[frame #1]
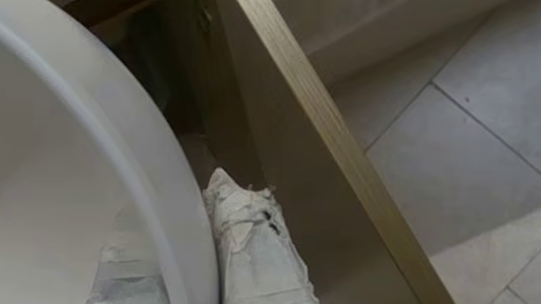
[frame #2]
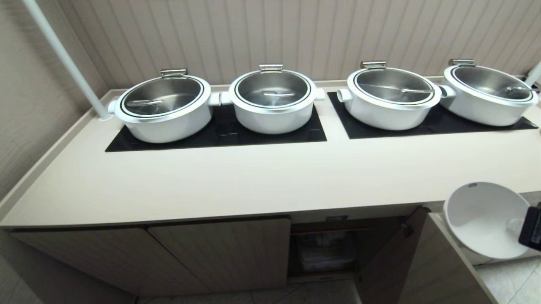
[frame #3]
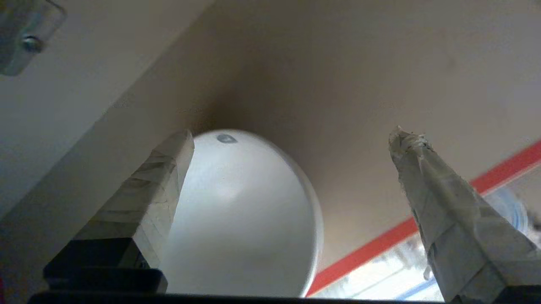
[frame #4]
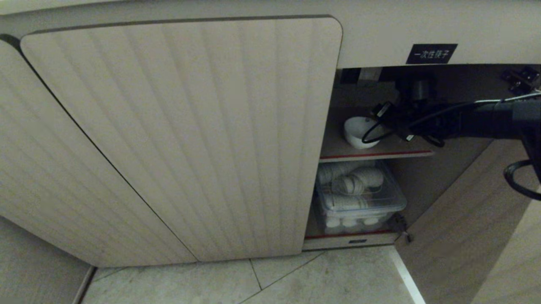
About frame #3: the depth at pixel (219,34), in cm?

Its depth is about 26 centimetres.

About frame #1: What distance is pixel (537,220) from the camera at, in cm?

About 130 centimetres.

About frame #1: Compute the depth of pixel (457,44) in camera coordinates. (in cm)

About 132 centimetres from the camera.

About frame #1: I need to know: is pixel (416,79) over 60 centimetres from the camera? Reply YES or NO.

YES.

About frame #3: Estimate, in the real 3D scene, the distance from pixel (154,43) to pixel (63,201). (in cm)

approx 22 centimetres

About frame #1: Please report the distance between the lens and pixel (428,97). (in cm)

The camera is 130 centimetres from pixel (428,97).

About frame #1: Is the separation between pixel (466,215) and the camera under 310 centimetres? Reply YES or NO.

YES.

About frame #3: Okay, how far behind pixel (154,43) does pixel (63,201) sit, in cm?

The gap is 5 centimetres.

